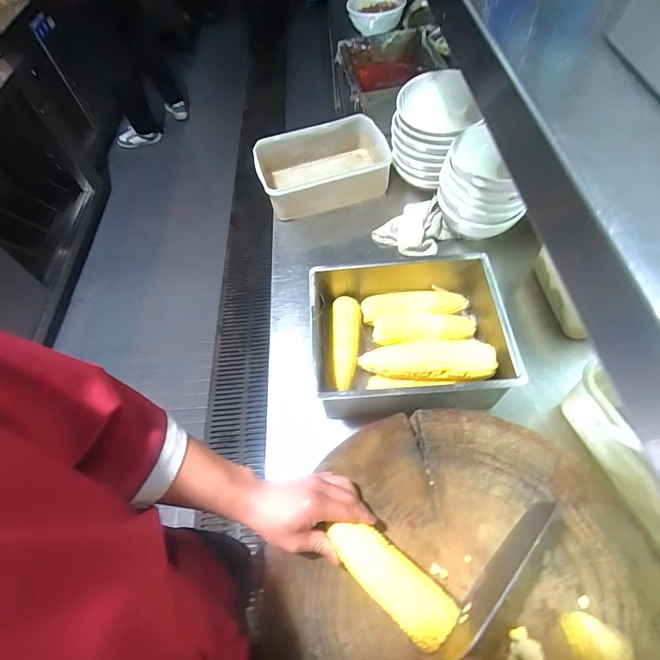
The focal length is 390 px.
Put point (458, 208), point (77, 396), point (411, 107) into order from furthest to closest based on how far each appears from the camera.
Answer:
point (411, 107) → point (458, 208) → point (77, 396)

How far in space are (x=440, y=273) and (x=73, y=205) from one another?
7.021ft

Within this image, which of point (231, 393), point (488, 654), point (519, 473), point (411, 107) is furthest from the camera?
point (231, 393)

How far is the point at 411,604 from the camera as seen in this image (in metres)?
0.406

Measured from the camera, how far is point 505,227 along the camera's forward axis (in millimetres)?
760

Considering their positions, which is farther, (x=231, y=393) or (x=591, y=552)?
(x=231, y=393)

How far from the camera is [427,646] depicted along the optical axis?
393 mm

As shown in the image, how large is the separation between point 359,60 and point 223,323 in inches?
44.27

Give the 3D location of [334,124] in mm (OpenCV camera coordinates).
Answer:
(11, -492, 926)

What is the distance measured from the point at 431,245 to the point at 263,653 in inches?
28.87

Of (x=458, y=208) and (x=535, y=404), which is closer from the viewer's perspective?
(x=535, y=404)

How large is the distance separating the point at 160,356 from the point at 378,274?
130.8 centimetres

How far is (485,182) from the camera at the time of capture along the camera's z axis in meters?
0.675

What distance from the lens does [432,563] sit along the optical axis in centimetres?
46.6

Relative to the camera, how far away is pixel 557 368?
0.672 metres

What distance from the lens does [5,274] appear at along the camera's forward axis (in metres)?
1.456

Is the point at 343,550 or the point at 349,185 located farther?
the point at 349,185

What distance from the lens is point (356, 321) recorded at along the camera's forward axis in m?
0.701

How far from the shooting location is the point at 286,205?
870 millimetres

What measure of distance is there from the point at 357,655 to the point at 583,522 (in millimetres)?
308

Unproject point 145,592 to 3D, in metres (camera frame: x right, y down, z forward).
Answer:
(-0.128, 0.182, 0.269)

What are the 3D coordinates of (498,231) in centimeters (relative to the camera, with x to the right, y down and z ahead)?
(33.1, -19.5, 76.3)

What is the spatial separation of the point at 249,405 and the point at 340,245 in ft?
2.783
